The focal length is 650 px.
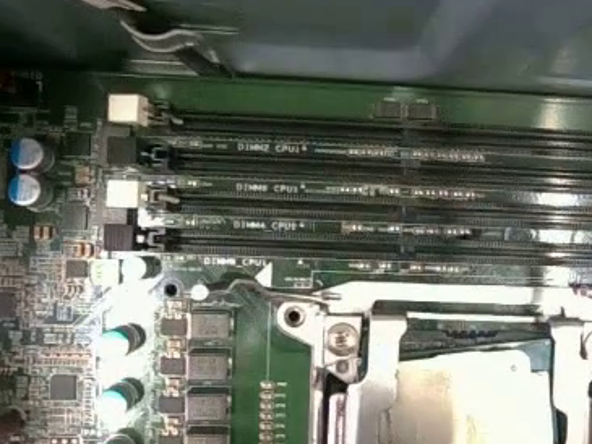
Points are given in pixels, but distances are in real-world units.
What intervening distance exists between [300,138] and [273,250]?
1.19 inches

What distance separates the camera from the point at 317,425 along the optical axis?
16.5cm

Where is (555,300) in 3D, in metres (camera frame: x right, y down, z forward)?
(0.071, 0.021, 0.169)

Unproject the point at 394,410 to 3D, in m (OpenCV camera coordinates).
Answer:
(0.025, 0.049, 0.162)

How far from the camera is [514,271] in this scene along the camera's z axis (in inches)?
6.68

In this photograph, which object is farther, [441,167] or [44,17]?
[441,167]

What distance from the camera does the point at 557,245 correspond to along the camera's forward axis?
170 mm

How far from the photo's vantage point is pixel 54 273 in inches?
6.76

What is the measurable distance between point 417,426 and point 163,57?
4.49 inches

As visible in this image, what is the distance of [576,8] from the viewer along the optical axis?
0.118 meters

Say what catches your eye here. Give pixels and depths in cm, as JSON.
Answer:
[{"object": "cpu", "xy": [484, 410], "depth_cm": 16.1}]

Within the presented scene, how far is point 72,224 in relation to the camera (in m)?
0.172

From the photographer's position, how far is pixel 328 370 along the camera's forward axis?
0.550ft

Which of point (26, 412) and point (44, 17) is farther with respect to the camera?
point (26, 412)

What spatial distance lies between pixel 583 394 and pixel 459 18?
4.04 inches

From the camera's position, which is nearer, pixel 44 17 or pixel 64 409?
pixel 44 17

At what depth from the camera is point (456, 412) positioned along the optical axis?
0.162 meters

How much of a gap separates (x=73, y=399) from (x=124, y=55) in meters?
0.089
